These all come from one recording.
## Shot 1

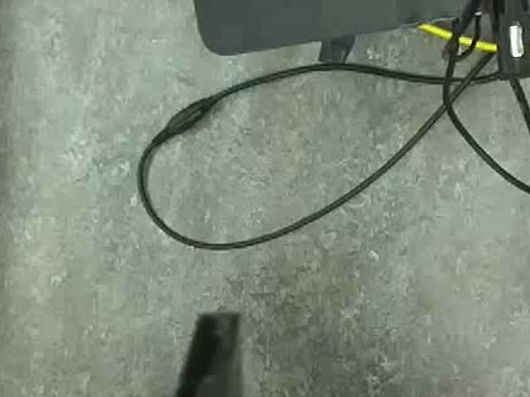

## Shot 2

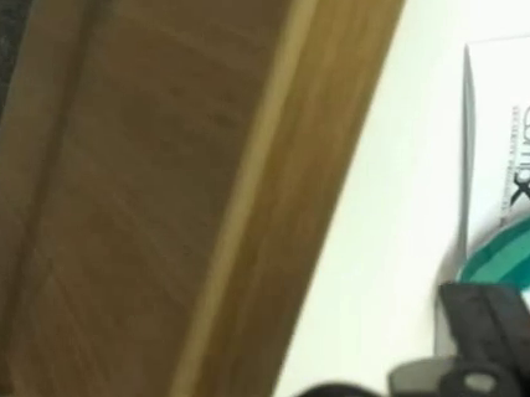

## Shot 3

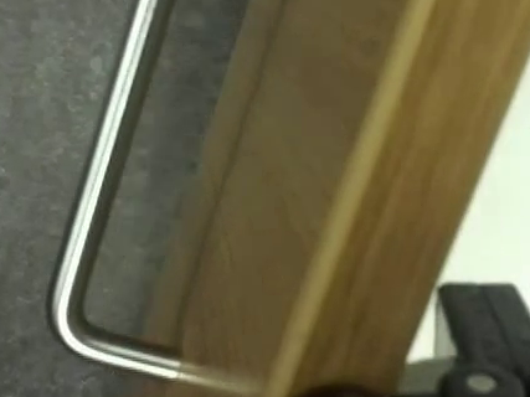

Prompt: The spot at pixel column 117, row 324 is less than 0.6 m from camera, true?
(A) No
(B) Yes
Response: A

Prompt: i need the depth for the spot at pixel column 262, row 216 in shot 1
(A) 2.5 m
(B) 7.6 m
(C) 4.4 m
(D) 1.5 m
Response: D

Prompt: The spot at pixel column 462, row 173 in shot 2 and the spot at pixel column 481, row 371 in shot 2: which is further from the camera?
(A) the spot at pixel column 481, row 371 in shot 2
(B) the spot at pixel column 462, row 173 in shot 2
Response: B

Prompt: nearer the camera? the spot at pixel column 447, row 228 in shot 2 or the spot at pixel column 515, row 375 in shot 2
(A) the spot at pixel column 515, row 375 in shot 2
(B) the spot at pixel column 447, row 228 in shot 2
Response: A

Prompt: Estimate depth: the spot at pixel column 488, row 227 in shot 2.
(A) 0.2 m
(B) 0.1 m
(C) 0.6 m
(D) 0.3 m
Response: D

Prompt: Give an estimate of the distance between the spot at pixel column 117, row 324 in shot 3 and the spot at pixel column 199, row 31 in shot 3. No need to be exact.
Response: 0.3 m

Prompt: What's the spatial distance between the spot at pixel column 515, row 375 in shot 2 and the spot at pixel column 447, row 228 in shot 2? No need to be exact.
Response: 0.2 m

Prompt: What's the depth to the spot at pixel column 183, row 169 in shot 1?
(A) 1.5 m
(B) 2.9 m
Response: A

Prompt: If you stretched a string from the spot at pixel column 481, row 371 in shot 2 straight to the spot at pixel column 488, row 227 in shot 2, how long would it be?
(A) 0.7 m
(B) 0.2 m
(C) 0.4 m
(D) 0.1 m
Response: B

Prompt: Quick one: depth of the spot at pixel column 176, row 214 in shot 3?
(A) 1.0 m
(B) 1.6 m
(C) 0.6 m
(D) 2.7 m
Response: A

